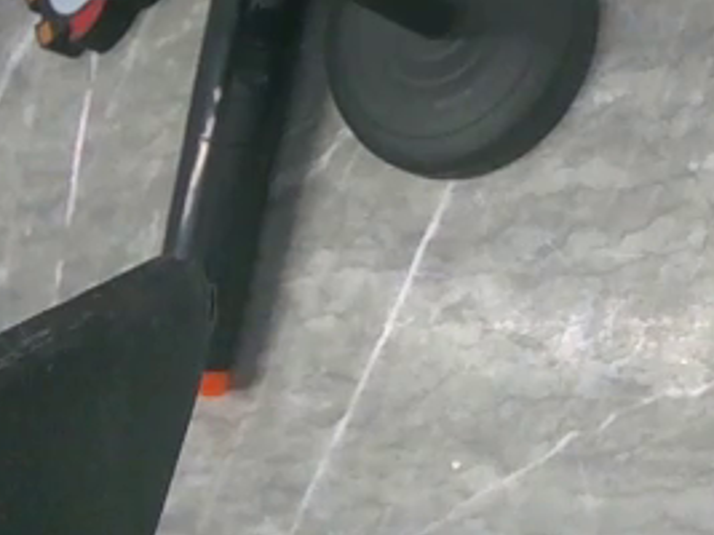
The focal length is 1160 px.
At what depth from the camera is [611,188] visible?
0.38 m

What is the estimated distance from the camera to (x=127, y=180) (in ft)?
1.71

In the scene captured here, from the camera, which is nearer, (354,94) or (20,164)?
(354,94)

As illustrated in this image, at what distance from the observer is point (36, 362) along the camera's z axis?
113mm

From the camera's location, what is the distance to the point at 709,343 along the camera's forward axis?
35.3cm

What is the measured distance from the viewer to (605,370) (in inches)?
14.71

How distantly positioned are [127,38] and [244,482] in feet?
0.68

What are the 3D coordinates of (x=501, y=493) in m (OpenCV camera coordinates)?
(0.049, 0.074, 0.391)

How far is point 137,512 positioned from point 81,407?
2.0cm

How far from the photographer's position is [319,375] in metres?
0.44

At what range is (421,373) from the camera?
41.7 cm

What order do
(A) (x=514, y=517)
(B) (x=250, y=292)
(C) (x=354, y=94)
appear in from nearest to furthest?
(A) (x=514, y=517) < (C) (x=354, y=94) < (B) (x=250, y=292)

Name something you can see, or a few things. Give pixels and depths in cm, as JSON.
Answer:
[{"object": "round-base mic stand", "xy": [461, 20], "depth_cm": 40.4}]

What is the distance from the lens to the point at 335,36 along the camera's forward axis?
0.44 m

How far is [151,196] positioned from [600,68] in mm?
210

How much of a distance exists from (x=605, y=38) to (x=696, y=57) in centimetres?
3.5

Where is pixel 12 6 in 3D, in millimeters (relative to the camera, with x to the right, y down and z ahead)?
(-163, -127, 588)

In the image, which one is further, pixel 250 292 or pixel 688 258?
pixel 250 292
